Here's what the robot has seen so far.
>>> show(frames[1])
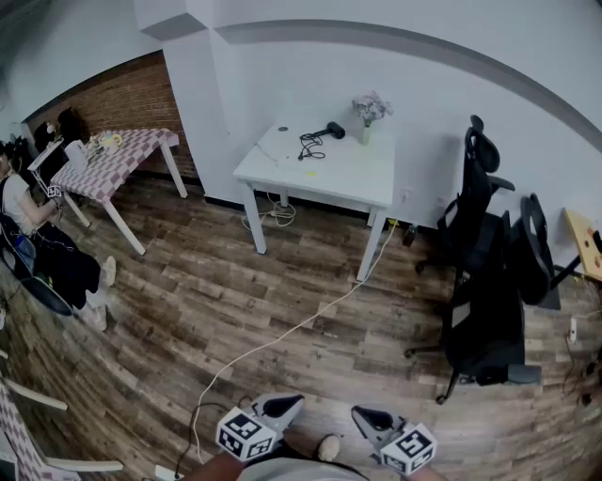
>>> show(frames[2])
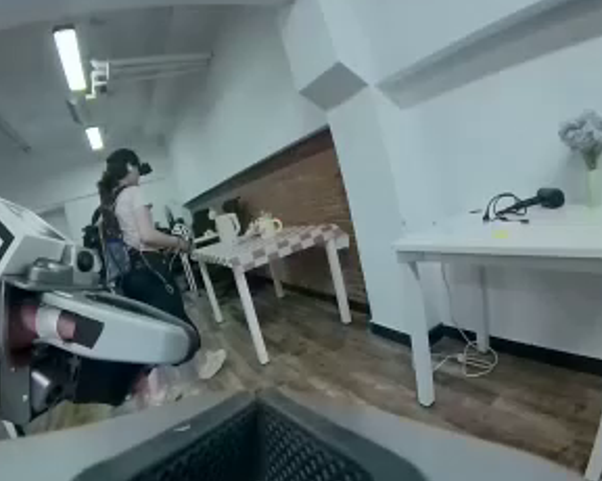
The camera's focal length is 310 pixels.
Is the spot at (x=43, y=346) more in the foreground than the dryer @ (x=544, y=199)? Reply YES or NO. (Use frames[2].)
YES
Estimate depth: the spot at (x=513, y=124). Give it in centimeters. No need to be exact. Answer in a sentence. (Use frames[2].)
The camera is 126 centimetres from the spot at (x=513, y=124).
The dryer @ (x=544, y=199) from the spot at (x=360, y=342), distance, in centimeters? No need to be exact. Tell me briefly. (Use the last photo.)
Around 145 centimetres.
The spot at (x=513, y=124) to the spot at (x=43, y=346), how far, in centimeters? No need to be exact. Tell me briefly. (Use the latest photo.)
Somewhere around 169 centimetres.
